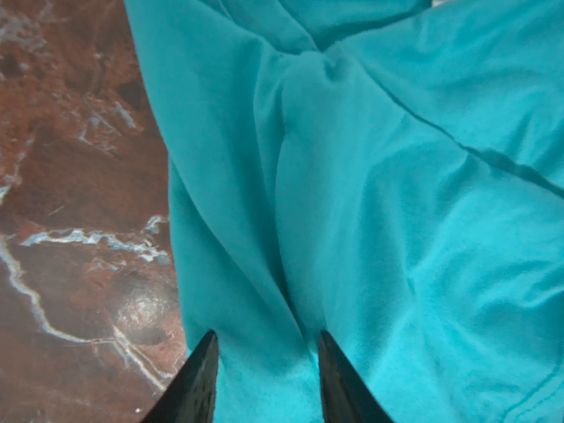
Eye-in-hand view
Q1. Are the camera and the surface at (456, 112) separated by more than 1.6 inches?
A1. yes

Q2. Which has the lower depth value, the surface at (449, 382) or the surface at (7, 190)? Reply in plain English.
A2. Should be the surface at (7, 190).

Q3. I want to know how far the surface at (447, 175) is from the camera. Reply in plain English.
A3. Estimated at 4.0 inches.

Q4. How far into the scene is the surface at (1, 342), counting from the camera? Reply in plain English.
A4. I'd estimate 3.6 inches.

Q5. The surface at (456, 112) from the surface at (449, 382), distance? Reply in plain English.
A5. Roughly 4.7 inches.

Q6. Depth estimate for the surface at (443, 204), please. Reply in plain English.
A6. Somewhere near 4.1 inches.

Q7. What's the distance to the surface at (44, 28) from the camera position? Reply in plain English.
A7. The camera is 2.9 inches from the surface at (44, 28).

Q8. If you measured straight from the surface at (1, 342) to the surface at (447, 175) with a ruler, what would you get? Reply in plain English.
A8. Estimated: 7.8 inches.

